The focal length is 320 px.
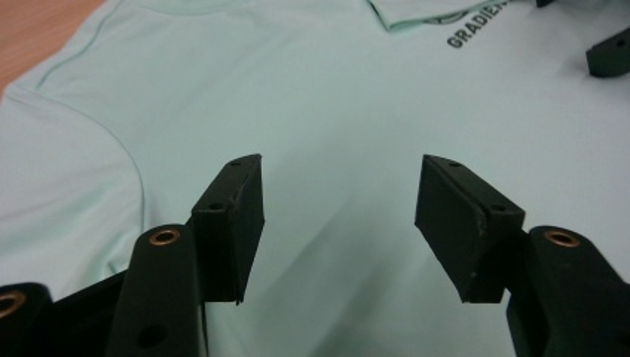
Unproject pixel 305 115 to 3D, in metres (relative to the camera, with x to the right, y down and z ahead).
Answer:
(-0.005, -0.033, 0.166)

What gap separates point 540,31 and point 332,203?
17.1 cm

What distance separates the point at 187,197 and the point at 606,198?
18.3cm

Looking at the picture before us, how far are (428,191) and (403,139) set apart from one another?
0.066 metres

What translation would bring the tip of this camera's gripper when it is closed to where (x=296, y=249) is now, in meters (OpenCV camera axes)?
(-0.017, 0.027, 0.019)

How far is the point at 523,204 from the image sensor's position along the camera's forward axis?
0.452 feet

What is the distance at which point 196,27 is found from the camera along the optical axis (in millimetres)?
207

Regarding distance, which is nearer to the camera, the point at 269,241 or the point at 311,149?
the point at 269,241

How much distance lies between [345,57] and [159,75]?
10.8cm

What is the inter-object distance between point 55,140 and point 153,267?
5.83 inches

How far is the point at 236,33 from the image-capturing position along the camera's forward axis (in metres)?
0.201

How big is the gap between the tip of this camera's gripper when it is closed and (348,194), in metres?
0.032

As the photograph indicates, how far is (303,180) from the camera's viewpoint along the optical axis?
0.147m

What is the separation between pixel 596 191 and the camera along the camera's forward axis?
0.459ft

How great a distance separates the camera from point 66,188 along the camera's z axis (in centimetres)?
14.9

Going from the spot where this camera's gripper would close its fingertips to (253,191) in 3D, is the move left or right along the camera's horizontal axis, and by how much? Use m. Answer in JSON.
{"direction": "left", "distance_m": 0.028}

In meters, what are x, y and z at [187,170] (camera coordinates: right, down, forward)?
(-0.060, -0.004, 0.152)

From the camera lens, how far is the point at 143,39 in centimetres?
20.3

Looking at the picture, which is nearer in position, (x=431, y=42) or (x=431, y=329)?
(x=431, y=329)

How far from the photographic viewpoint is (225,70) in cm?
18.5

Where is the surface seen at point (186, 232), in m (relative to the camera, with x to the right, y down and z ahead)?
(-0.029, 0.012, 0.073)

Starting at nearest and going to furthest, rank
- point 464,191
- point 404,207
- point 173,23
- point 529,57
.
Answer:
point 464,191 → point 404,207 → point 529,57 → point 173,23

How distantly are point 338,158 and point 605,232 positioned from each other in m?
0.114

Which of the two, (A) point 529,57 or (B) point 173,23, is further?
(B) point 173,23

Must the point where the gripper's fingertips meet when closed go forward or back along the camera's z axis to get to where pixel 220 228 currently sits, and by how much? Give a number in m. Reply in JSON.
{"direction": "back", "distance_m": 0.037}

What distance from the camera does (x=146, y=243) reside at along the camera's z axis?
6.9 cm

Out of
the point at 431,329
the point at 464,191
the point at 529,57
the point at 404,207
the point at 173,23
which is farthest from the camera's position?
the point at 173,23
